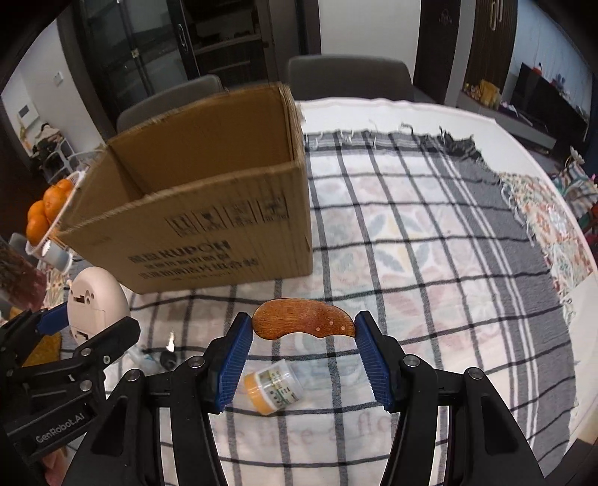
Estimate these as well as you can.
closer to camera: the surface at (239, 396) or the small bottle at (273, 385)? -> The small bottle at (273, 385) is closest.
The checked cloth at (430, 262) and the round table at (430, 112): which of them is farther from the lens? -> The round table is further.
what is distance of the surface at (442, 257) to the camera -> 245mm, roughly.
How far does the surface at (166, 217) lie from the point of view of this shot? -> Maybe 131mm.
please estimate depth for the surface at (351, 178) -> The camera is 320mm from the surface at (351, 178).
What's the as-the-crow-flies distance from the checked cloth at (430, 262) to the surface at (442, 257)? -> Somewhere around 20mm.
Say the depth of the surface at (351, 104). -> Estimated at 466mm.
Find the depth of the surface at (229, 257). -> 188mm or so.
